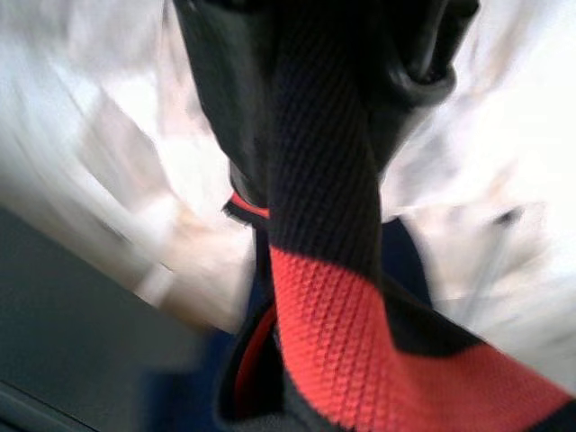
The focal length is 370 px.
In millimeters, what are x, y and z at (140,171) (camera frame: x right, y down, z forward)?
(-423, -116, 1043)

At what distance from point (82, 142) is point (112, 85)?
24.9cm

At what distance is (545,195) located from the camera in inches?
34.78

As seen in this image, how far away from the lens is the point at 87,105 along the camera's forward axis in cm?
97.9

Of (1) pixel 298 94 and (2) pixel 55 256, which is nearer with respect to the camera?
(1) pixel 298 94

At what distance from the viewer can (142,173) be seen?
3.426 feet

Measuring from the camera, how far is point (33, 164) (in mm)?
1002

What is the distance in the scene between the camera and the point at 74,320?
0.868m

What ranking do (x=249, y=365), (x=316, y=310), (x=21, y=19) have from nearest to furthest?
(x=316, y=310), (x=249, y=365), (x=21, y=19)

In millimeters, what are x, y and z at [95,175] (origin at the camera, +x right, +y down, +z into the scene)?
(-553, -103, 1044)

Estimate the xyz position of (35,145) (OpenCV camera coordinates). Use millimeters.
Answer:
(-720, -189, 1034)

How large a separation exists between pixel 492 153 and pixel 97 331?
101.0 cm

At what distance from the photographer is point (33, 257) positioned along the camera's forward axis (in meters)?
0.901

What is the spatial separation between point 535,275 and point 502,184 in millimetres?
485

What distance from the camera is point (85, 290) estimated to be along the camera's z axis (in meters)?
0.899

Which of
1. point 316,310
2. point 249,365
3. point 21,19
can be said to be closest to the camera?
point 316,310

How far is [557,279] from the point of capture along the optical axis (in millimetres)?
1175

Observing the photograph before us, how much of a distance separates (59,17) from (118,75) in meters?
0.179

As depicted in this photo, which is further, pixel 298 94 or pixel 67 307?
pixel 67 307

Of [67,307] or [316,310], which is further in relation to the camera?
[67,307]

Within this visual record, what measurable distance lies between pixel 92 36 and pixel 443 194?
2.996 ft

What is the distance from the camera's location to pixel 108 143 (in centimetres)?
102.6

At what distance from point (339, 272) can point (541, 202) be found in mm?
1050
